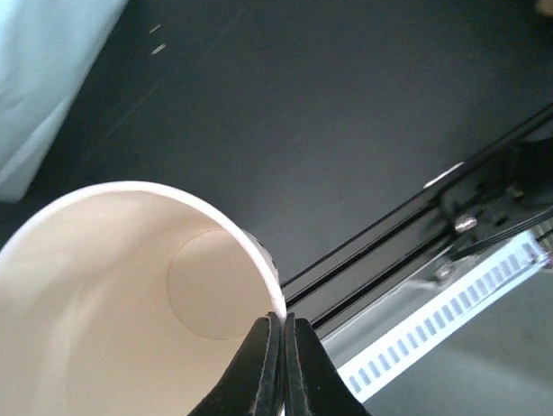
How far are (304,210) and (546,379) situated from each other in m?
0.306

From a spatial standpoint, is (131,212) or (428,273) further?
(428,273)

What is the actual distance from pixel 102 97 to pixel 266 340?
27.7 centimetres

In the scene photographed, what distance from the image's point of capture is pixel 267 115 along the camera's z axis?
309 mm

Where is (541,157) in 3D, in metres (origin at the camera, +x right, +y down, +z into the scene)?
(0.235, -0.045, 0.307)

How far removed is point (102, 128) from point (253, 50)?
5.64 inches

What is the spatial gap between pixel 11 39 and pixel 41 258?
0.386ft

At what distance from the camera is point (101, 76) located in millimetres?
285

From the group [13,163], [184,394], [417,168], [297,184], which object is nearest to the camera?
[184,394]

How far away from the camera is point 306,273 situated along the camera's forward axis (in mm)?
308

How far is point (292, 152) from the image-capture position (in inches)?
12.28

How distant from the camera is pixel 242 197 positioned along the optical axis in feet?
0.990

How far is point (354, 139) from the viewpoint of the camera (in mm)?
323

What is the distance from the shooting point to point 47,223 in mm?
98

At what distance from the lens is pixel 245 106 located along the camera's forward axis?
306 mm

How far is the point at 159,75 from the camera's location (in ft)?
0.965

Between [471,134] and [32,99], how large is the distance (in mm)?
361

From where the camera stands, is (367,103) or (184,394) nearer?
(184,394)

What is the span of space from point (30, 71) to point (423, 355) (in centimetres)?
36.9

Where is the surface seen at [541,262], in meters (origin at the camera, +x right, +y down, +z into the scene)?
(0.272, 0.055, 0.353)

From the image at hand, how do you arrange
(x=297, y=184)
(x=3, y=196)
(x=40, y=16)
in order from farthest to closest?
(x=297, y=184)
(x=3, y=196)
(x=40, y=16)

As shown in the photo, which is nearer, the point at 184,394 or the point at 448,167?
the point at 184,394

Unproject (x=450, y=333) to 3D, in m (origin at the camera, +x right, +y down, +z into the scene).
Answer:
(0.168, 0.120, 0.333)
